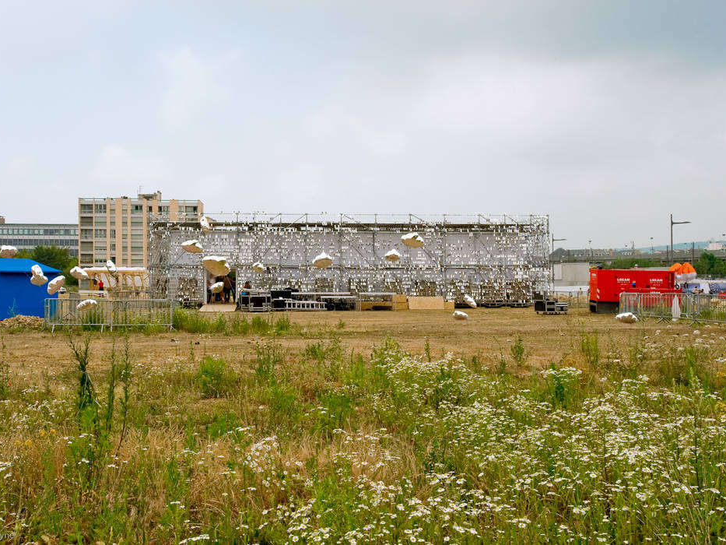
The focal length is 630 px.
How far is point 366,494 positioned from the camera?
14.8 ft

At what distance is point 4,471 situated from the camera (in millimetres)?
4963

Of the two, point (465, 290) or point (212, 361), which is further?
point (465, 290)

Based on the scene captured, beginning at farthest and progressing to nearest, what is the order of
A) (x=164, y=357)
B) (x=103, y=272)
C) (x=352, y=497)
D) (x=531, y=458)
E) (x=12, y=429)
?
1. (x=103, y=272)
2. (x=164, y=357)
3. (x=12, y=429)
4. (x=531, y=458)
5. (x=352, y=497)

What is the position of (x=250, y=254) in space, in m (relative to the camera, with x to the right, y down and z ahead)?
(-7.48, -1.16, 41.86)

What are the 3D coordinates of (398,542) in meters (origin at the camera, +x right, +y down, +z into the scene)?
(0.22, 1.66, 3.89)

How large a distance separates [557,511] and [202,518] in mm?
2524

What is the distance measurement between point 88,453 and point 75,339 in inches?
514

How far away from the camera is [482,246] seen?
4440cm

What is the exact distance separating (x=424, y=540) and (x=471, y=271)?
4039 cm

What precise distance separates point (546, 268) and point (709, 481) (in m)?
41.1

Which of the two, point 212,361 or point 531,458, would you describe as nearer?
point 531,458

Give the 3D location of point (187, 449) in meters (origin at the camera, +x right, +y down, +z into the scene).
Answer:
(-1.48, 1.49, 5.28)

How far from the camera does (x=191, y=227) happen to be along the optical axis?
4223 centimetres

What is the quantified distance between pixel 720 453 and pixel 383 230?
38.7 meters

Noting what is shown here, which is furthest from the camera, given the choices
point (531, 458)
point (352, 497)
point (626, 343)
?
point (626, 343)

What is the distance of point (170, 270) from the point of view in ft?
134

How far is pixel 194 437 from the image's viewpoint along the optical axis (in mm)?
6273

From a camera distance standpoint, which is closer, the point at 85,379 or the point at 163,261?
the point at 85,379

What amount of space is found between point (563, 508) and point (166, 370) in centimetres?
713

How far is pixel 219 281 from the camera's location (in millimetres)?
44297

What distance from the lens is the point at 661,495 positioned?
4.45 m

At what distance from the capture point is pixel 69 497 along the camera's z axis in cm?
466
